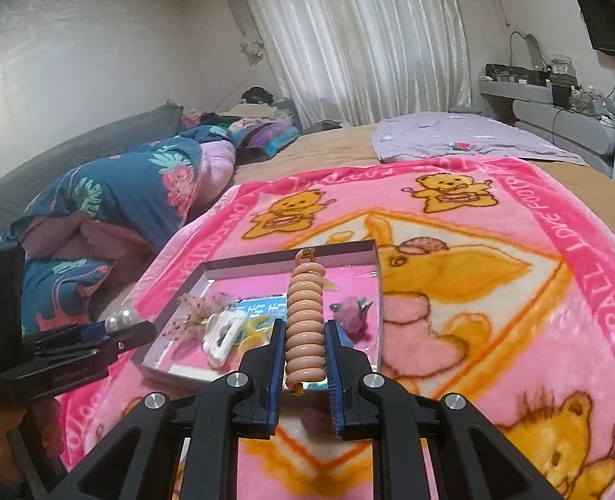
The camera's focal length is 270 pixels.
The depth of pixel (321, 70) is 89.0 inches.
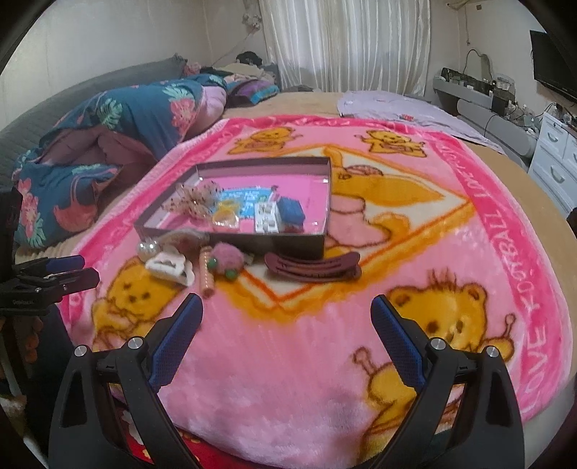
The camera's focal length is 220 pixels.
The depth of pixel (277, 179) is 16.6 inches.
